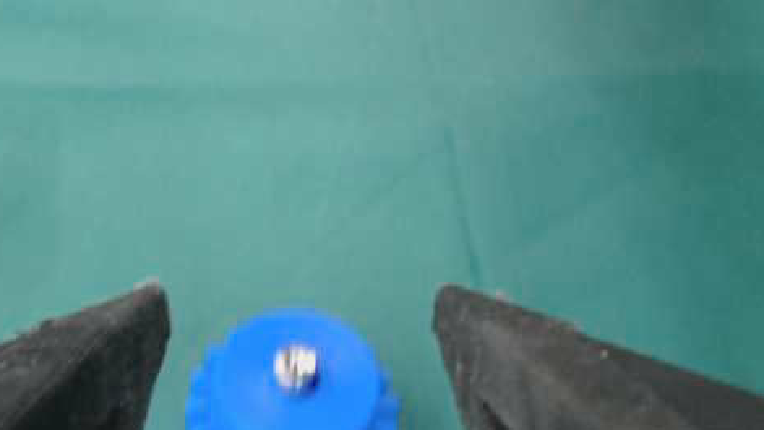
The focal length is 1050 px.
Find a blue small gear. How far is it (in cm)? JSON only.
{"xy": [291, 414], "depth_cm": 30.0}
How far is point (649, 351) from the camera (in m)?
0.378
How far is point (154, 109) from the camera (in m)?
0.426
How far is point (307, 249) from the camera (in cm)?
39.1
